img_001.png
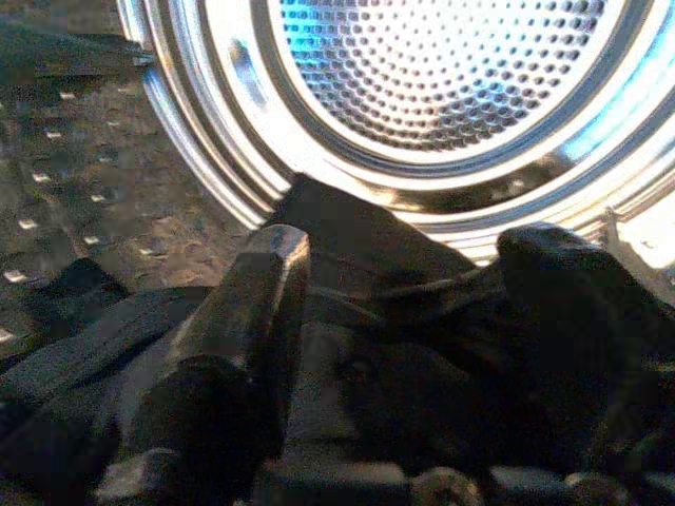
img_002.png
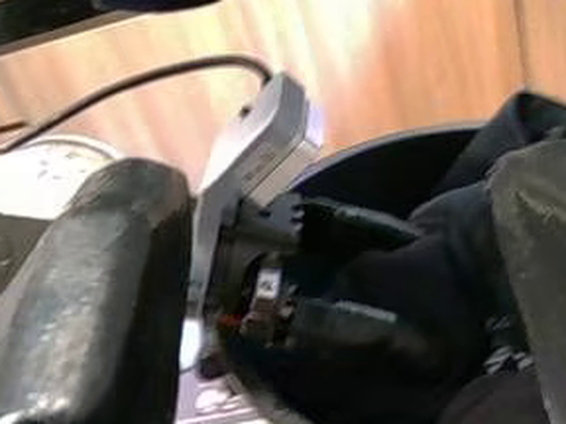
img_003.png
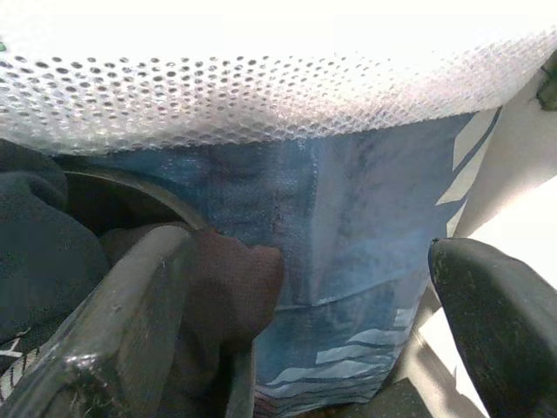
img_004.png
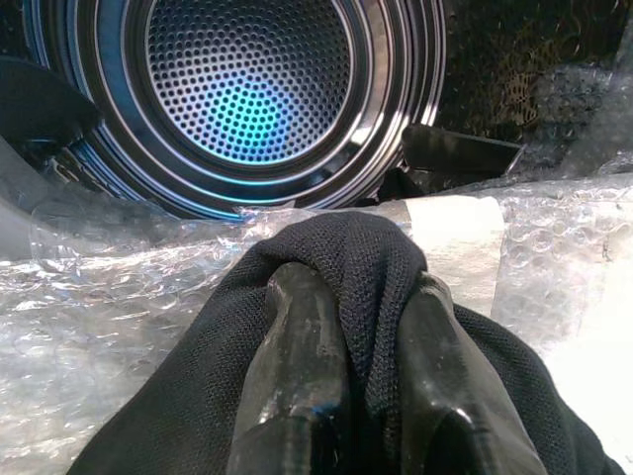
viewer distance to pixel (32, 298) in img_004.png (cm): 12.0
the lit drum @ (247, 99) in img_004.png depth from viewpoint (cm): 66.0
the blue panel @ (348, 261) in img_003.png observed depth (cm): 36.8
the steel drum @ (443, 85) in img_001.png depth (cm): 45.2
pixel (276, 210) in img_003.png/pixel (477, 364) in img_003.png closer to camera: pixel (477, 364) in img_003.png
